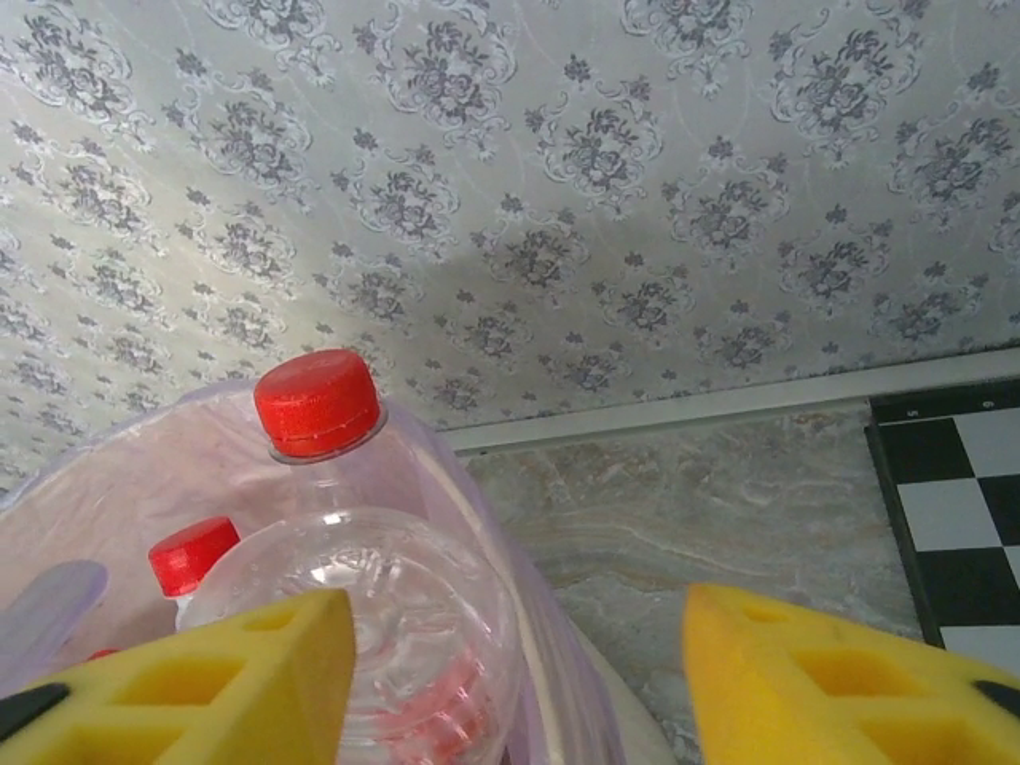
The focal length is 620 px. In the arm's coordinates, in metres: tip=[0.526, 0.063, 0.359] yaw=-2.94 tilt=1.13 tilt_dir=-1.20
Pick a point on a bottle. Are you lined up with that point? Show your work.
Bottle: pixel (182, 558)
Going straight down, the gripper lands: below the image
Error right in the image ≈ -0.152 m
Error up in the image ≈ 0.059 m
Image right, in the arm's axes = (cos(yaw), sin(yaw)) = (cos(-2.94), sin(-2.94)) = (-0.980, -0.200)
Image up, in the arm's axes = (-sin(yaw), cos(yaw)) = (0.200, -0.980)
Move = error right · image right + error up · image up = -0.152 · (-0.980, -0.200) + 0.059 · (0.200, -0.980) = (0.161, -0.027) m
New position = tip + move = (0.526, 0.063) + (0.161, -0.027) = (0.687, 0.036) m
Distance to move = √(0.161² + (-0.027)²) = 0.163 m
Lined up (within 0.02 m)? 0.163 ≥ 0.02, so no
